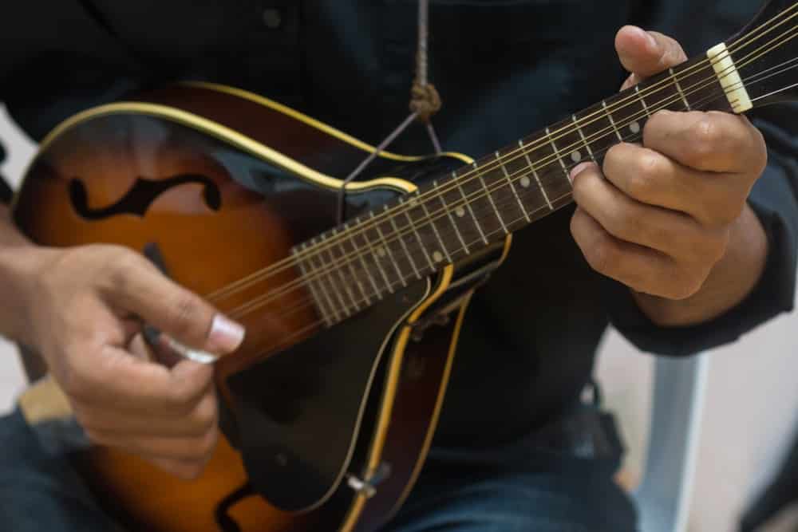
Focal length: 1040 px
In this picture, how far from the camera is the black pickguard at [314, 405]? Give it in centimetres. Round it.
Answer:
52 centimeters.
For this image, determine the depth of the point at [222, 302]. Give it in centimetres. Round it.
Answer:
54 centimeters.
i need the depth for the point at [494, 57]
Give it in centimetres. Round it.
Answer:
51 centimeters.
Report the depth value at the f-hole at [140, 196]. Give it in centimetres. Round it.
Answer:
55 centimeters.
Ranking the point at [696, 127] and the point at [553, 438] by distance from the camera, which comes out farther?
Answer:
The point at [553, 438].
Work out how far the black pickguard at [314, 405] is from the f-hole at [140, 196]. Give it in centimetres. Round it.
Answer:
14 centimeters.
